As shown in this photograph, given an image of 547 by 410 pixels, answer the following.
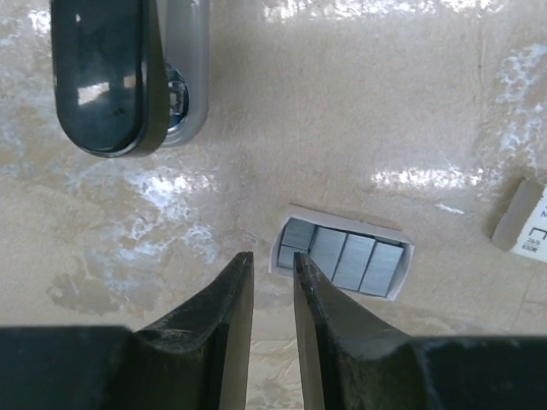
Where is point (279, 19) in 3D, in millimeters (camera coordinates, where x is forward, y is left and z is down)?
(155, -2, -71)

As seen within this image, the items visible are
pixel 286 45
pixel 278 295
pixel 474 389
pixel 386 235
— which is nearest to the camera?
pixel 474 389

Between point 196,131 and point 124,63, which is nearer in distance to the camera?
point 124,63

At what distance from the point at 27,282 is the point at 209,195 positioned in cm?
11.2

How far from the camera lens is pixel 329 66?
0.523 feet

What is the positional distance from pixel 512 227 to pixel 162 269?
161 mm

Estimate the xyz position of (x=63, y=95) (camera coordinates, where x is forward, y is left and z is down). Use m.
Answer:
(0.112, 0.059, -0.031)

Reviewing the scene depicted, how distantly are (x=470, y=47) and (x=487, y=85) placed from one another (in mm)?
17

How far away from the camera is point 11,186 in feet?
0.620

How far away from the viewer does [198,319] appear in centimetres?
8.3

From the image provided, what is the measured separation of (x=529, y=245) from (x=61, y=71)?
0.588 feet

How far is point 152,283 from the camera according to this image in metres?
0.202

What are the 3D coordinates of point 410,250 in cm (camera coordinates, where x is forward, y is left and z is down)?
(18.1, -6.2, 2.1)

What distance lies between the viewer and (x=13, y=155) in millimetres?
183

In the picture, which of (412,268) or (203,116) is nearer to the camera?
(203,116)

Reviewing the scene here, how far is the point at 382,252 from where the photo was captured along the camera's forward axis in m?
0.178

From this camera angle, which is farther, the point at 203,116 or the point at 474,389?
the point at 203,116

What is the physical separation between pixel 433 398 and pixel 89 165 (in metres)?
0.182

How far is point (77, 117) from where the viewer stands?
11.3 cm

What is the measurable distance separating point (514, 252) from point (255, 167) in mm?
115

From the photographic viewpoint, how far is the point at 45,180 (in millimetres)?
187

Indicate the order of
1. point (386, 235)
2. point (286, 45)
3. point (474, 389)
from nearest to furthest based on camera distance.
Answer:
point (474, 389)
point (286, 45)
point (386, 235)

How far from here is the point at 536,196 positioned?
157 millimetres
